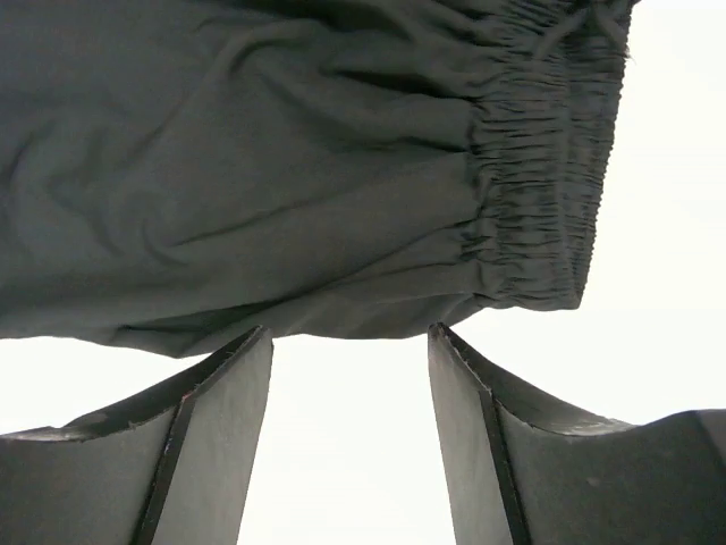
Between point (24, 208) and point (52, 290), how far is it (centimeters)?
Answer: 4.3 cm
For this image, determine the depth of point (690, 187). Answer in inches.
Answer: About 8.0 in.
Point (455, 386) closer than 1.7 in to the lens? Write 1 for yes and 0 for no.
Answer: 0
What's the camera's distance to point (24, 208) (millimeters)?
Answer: Estimated at 219 mm.
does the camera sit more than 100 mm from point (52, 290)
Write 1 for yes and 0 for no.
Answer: 1
